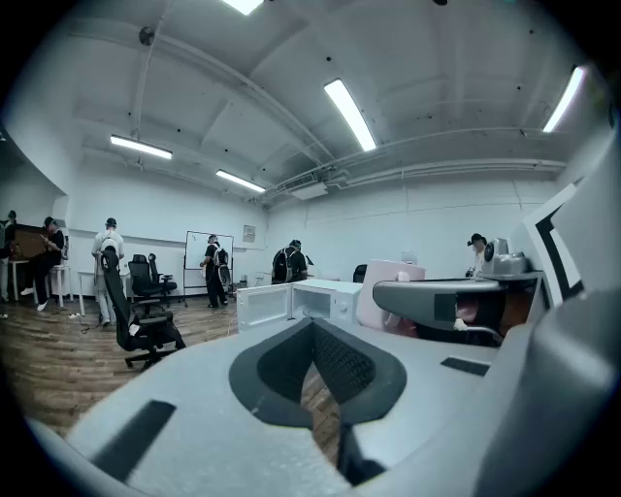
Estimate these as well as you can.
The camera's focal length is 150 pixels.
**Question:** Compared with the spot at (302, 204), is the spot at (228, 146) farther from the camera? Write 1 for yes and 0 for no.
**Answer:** 0

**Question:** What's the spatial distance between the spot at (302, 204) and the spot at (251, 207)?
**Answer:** 185 cm

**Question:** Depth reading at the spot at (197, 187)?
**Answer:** 334 cm

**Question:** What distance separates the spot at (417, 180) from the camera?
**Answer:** 259 cm

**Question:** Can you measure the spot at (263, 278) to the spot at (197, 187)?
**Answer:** 355 cm

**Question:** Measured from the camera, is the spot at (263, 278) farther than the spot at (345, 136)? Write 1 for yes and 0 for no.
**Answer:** 1

